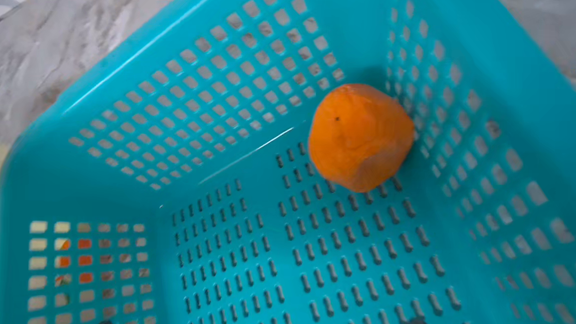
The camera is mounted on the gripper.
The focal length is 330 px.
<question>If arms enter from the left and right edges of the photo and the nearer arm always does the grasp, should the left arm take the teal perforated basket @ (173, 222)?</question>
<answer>yes</answer>
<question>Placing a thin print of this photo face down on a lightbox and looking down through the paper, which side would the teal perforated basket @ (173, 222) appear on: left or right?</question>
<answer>right</answer>
